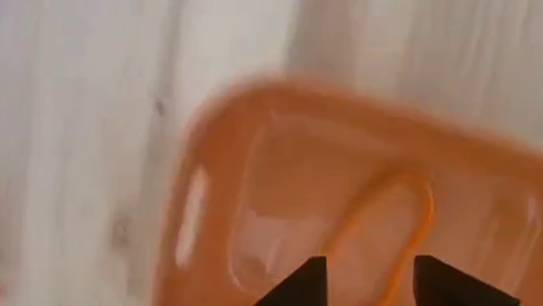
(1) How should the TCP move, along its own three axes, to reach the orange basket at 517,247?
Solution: right 7.3 centimetres, down 2.4 centimetres, forward 6.8 centimetres
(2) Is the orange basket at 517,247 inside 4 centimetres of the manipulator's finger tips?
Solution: no
